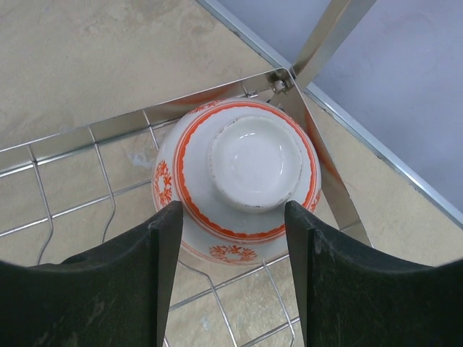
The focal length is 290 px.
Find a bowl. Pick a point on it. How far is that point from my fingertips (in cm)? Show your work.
Where the fingertips would meet: at (234, 207), depth ~ 15.0 cm
Bowl: at (236, 158), depth ~ 14.1 cm
Ahead = object depth - fingertip depth = 14.1 - 15.0 = -0.9 cm
Right of the fingertips ~ 0.1 cm
Down from the fingertips ~ -2.5 cm
Total distance = sqrt(ahead**2 + right**2 + down**2) = sqrt((-0.9)**2 + 0.1**2 + (-2.5)**2) = 2.7 cm
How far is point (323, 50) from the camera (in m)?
0.168
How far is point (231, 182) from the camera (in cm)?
13.7
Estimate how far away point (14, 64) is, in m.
0.239
